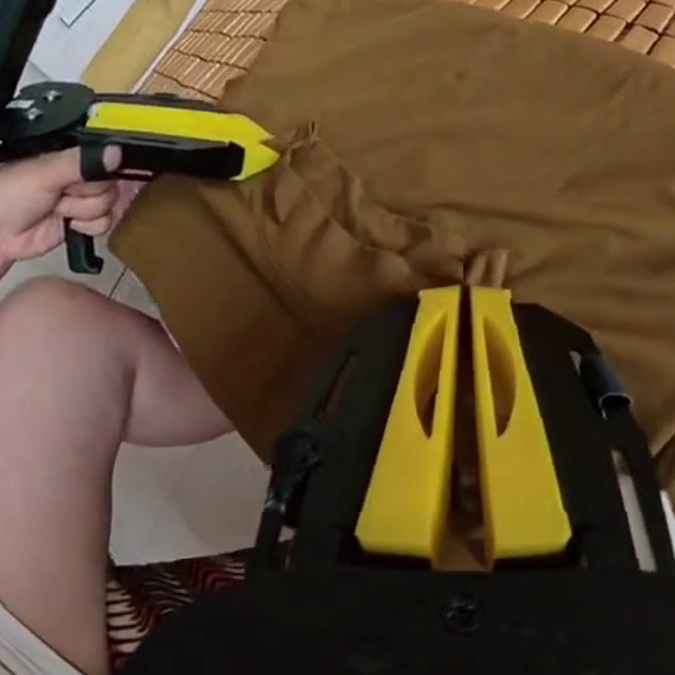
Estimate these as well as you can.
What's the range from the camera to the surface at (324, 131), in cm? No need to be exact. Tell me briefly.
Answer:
The surface at (324, 131) sits about 27 cm away.
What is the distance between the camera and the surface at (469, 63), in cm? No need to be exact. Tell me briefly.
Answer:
Roughly 22 cm.
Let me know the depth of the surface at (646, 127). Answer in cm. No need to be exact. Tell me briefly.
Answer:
16 cm.
